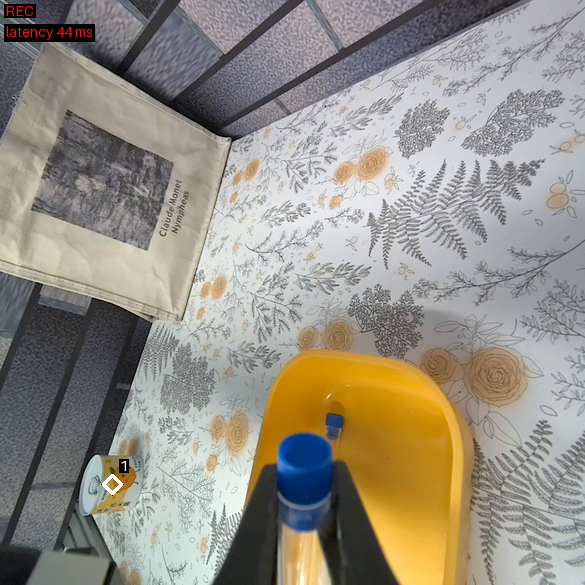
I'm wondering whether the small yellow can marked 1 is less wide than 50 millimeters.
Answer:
no
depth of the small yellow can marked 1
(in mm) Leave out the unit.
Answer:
473
